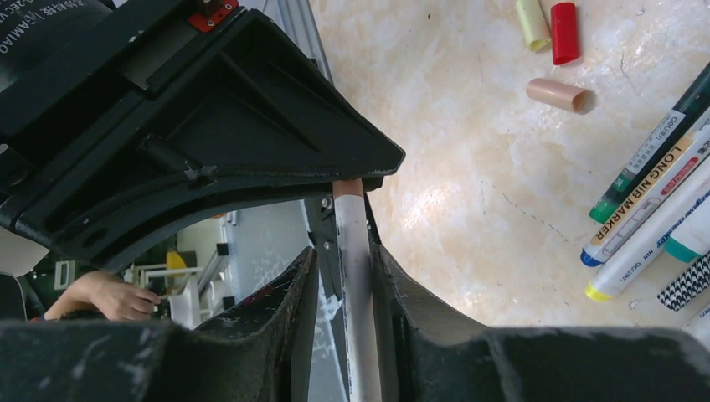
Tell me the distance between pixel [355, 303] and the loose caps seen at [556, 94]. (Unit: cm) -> 15.9 cm
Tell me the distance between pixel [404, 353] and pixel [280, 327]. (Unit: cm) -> 2.4 cm
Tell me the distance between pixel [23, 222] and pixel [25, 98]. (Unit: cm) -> 3.2 cm
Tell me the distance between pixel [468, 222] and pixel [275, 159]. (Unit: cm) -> 17.2 cm
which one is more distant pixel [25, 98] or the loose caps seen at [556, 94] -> the loose caps seen at [556, 94]
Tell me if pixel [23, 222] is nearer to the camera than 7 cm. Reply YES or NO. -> NO
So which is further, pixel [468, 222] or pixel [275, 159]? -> pixel [468, 222]
